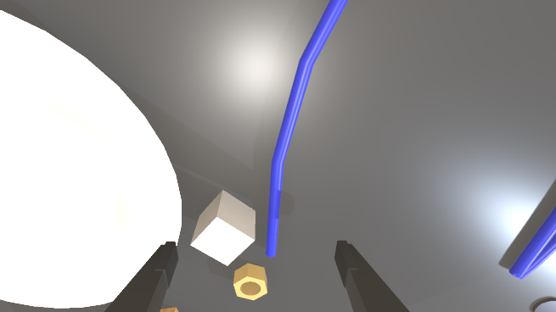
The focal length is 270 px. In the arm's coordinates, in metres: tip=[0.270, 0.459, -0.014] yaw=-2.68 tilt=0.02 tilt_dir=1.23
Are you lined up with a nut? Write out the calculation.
Nut: at (250, 287)
Where the gripper would land: (256, 227)
Offset right in the image: about -0.003 m
Offset up in the image: about -0.045 m
Image right, in the arm's axes = (cos(yaw), sin(yaw)) = (cos(-2.68), sin(-2.68)) = (-0.895, -0.445)
Image up, in the arm's axes = (-sin(yaw), cos(yaw)) = (0.445, -0.895)
Move = offset right * image right + offset up * image up = -0.003 * (-0.895, -0.445) + (-0.045) * (0.445, -0.895) = (-0.017, 0.042) m
New position = tip + move = (0.270, 0.459) + (-0.017, 0.042) = (0.253, 0.501) m
Distance to move = sqrt((-0.017)^2 + 0.042^2) = 0.045 m
Lined up (within 0.02 m)? 0.045 >= 0.02, so no
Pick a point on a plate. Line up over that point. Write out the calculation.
Plate: at (48, 169)
Where the gripper would land: (256, 227)
Offset right in the image: about -0.106 m
Offset up in the image: about 0.041 m
Image right, in the arm's axes = (cos(yaw), sin(yaw)) = (cos(-2.68), sin(-2.68)) = (-0.895, -0.445)
Image up, in the arm's axes = (-sin(yaw), cos(yaw)) = (0.445, -0.895)
Move = offset right * image right + offset up * image up = -0.106 * (-0.895, -0.445) + 0.041 * (0.445, -0.895) = (0.113, 0.010) m
New position = tip + move = (0.270, 0.459) + (0.113, 0.010) = (0.383, 0.469) m
Distance to move = sqrt(0.113^2 + 0.010^2) = 0.113 m
Lined up before the move (within 0.02 m)? 0.113 >= 0.02, so no
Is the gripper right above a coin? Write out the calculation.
Coin: at (547, 307)
Where the gripper would land: (256, 227)
Offset right in the image: about 0.200 m
Offset up in the image: about -0.066 m
Image right, in the arm's axes = (cos(yaw), sin(yaw)) = (cos(-2.68), sin(-2.68)) = (-0.895, -0.445)
Image up, in the arm's axes = (-sin(yaw), cos(yaw)) = (0.445, -0.895)
Move = offset right * image right + offset up * image up = 0.200 * (-0.895, -0.445) + (-0.066) * (0.445, -0.895) = (-0.208, -0.030) m
New position = tip + move = (0.270, 0.459) + (-0.208, -0.030) = (0.062, 0.429) m
Distance to move = sqrt((-0.208)^2 + (-0.030)^2) = 0.210 m
Lined up (within 0.02 m)? 0.210 >= 0.02, so no
